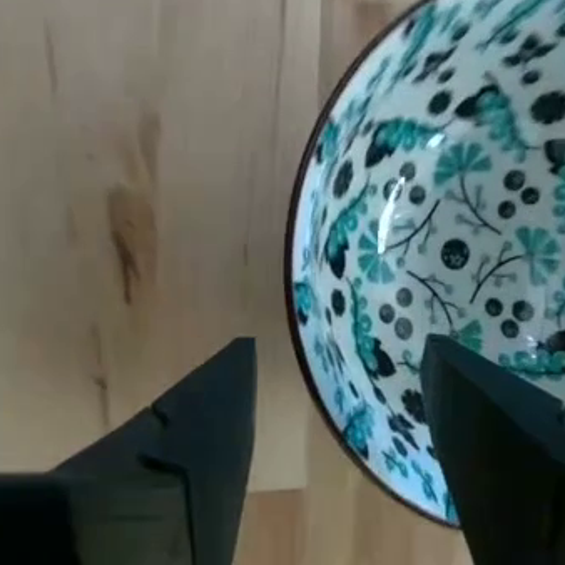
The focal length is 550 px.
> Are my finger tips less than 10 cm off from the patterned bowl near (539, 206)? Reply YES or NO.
YES
